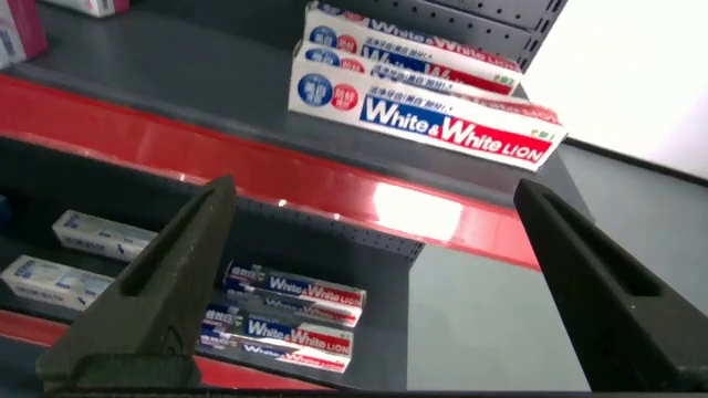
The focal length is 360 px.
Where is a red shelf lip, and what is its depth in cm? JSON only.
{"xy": [52, 117], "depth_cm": 24.9}
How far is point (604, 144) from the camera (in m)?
2.34
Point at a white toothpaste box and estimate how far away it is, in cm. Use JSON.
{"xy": [42, 281], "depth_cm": 50.2}
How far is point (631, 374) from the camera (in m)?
0.07
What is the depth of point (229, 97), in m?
0.28
